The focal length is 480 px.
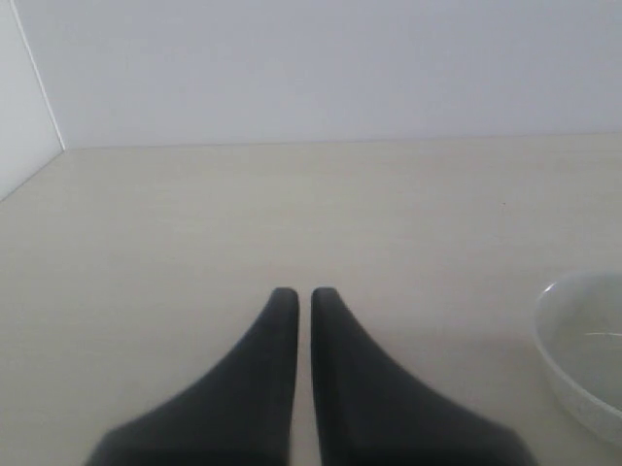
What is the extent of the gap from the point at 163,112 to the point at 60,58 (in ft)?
0.494

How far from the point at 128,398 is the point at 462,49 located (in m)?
0.537

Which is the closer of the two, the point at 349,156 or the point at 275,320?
the point at 275,320

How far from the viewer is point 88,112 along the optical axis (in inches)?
28.11

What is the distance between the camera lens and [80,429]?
0.322 metres

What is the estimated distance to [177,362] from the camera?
0.361 metres

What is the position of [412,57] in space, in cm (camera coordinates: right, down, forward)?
(13.4, -19.9, 62.2)

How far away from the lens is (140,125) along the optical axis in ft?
2.354

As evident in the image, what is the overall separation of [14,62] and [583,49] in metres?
0.732

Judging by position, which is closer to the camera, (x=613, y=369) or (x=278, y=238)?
(x=613, y=369)

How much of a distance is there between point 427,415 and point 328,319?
0.115 feet

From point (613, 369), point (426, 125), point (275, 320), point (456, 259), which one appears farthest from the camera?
point (426, 125)

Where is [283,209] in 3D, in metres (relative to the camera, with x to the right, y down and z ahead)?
(-0.030, -0.003, 0.543)

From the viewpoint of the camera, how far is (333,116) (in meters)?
0.679

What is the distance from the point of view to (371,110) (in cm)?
66.8

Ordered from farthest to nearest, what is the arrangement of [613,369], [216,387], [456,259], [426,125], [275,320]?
[426,125]
[456,259]
[613,369]
[275,320]
[216,387]

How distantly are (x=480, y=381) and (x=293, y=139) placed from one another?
18.23 inches

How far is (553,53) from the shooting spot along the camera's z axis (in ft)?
1.973

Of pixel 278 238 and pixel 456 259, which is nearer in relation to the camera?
pixel 456 259

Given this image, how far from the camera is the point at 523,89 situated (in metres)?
0.632

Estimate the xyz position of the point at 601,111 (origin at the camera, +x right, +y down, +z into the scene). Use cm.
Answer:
(38.5, -13.2, 63.8)

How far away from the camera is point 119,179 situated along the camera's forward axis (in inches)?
25.41

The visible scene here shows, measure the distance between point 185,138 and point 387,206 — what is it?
1.150 ft
